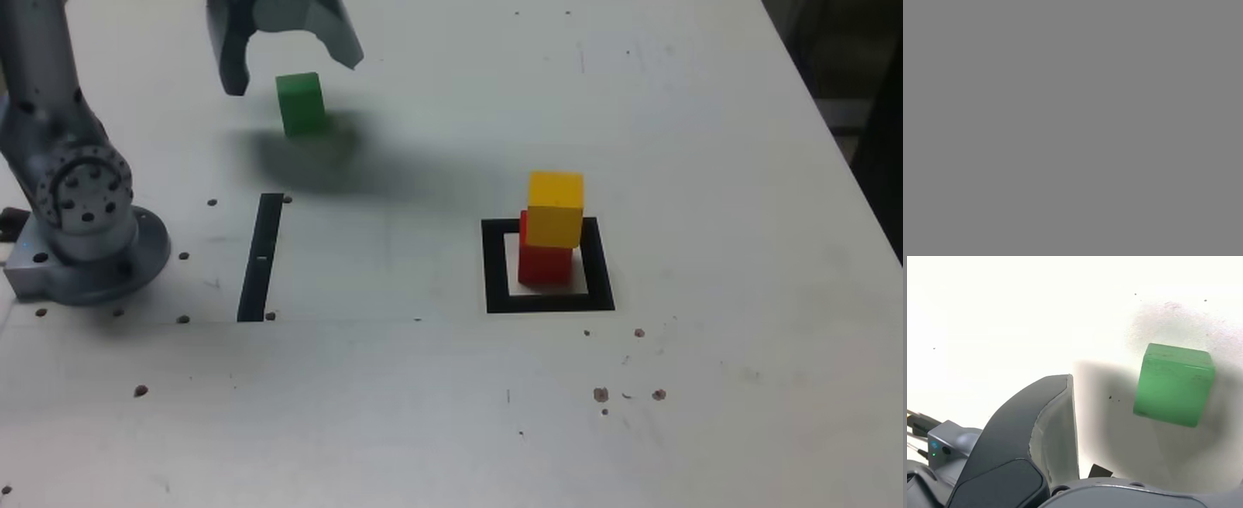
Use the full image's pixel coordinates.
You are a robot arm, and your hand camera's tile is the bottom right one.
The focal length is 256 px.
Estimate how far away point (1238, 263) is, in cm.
14.8
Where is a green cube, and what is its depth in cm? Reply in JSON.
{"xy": [1174, 386], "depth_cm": 14.9}
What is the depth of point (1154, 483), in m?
0.230
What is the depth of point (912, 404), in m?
0.302
